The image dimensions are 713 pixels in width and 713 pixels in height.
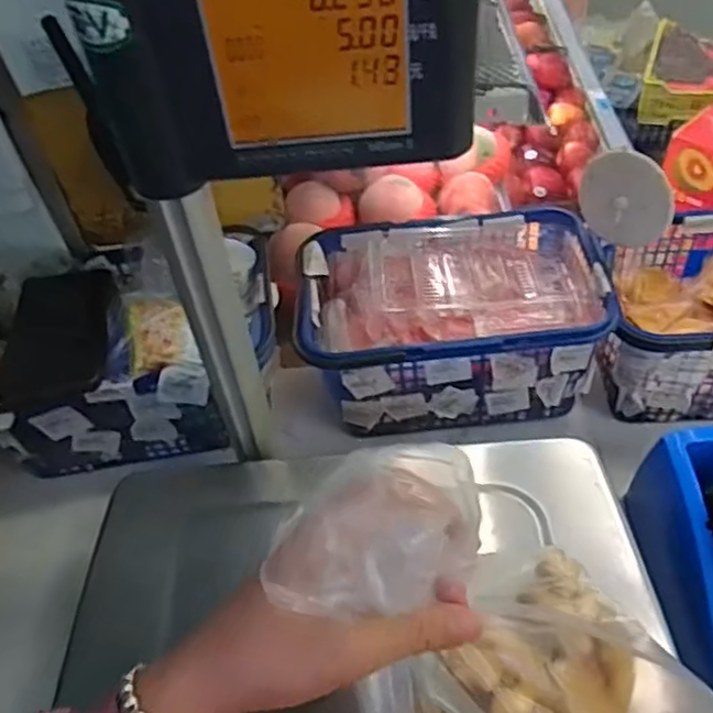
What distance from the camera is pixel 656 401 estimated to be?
644 mm

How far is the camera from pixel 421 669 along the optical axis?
0.308m

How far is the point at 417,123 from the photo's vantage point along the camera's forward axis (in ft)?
1.114

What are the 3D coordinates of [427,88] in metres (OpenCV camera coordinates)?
(0.033, -0.121, 0.329)

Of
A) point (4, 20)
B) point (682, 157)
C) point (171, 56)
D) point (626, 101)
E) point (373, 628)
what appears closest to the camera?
point (373, 628)

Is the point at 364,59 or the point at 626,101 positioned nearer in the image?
the point at 364,59

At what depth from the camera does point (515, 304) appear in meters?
0.621

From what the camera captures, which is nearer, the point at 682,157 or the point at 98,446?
the point at 98,446

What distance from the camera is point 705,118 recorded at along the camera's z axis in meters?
1.077

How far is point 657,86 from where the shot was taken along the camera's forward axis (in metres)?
2.146

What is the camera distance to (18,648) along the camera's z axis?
0.588 m

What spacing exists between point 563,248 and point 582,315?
82mm

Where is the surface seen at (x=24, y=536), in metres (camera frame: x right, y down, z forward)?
(-0.299, 0.164, 0.646)

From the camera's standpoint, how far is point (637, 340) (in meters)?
0.586

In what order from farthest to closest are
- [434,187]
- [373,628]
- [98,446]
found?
[434,187] > [98,446] > [373,628]

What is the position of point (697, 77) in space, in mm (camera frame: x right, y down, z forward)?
(1007, -820, 2094)

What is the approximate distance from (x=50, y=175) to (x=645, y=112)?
6.540 feet

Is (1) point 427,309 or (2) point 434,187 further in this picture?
(2) point 434,187

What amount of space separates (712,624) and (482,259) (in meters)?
0.374

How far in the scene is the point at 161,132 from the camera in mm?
335

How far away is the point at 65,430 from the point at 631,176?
529 mm

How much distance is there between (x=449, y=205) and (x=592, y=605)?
1.966ft

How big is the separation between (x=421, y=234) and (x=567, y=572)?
39.7cm
